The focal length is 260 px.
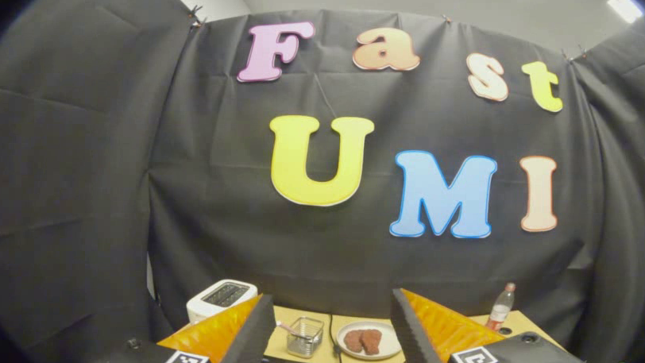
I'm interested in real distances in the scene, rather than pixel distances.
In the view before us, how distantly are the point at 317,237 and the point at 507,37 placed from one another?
142.7cm

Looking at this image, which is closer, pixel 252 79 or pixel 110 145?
pixel 110 145

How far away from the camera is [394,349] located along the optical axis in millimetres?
581

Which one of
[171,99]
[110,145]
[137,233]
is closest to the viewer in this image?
[110,145]

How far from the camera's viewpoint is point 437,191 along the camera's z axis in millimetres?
782

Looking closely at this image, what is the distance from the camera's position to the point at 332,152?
34.04 inches

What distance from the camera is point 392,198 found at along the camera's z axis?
31.80 inches

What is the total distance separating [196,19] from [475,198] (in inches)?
67.14

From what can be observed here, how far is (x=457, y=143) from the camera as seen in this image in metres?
0.799

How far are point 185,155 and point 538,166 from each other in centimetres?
138.2

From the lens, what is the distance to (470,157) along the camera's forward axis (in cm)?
77.1

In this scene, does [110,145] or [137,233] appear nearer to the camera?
[110,145]

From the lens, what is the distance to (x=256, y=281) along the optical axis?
33.83 inches

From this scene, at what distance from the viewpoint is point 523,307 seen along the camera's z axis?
0.679 m

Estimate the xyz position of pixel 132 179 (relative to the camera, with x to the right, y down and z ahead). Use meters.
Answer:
(-0.726, -0.010, 0.772)

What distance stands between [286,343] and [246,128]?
2.779 ft

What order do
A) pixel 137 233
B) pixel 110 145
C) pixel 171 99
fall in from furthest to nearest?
pixel 171 99 → pixel 137 233 → pixel 110 145

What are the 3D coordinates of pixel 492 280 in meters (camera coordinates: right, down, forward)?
(0.630, 0.418, 0.723)

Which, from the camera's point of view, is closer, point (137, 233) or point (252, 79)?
point (137, 233)

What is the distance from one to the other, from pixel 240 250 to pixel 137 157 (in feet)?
1.916

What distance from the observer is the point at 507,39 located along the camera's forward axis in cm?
82.5

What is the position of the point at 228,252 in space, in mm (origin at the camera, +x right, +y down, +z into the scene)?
(-355, 303, 874)

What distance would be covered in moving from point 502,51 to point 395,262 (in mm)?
1185
